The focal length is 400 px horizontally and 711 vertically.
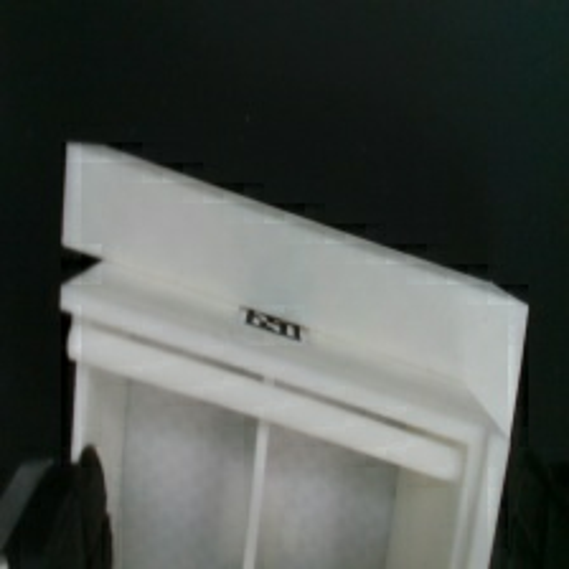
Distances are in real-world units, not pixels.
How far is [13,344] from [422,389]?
0.561 feet

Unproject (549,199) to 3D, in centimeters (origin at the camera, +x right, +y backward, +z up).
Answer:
(11.3, -17.5, 2.0)

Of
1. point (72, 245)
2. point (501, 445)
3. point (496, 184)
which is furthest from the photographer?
point (496, 184)

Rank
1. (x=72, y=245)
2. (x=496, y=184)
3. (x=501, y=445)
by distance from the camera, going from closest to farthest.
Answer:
(x=501, y=445) → (x=72, y=245) → (x=496, y=184)

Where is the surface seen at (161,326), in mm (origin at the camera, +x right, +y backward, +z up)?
(-39, -122, -8)

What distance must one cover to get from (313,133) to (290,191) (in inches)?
0.66

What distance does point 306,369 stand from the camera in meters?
0.12

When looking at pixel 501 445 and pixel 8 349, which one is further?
pixel 8 349

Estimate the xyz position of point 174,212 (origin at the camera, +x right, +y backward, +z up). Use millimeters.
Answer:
(-41, -143, 14)

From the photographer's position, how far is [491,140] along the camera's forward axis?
0.564 ft

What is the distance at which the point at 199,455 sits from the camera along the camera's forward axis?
182mm

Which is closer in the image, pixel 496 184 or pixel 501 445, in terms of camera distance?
pixel 501 445

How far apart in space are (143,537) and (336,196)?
4.86 inches

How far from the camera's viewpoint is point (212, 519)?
0.606ft

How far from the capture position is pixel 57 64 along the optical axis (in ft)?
0.54

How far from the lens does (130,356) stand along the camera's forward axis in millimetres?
124

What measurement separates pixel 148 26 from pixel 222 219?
0.197 ft

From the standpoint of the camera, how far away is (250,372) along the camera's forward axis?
0.13 metres

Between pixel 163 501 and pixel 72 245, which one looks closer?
pixel 72 245

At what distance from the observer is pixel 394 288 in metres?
0.15

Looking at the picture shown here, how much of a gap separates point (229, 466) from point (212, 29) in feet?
0.35

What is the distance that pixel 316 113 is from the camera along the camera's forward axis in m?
0.17

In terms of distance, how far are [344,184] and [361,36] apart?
1.36 inches
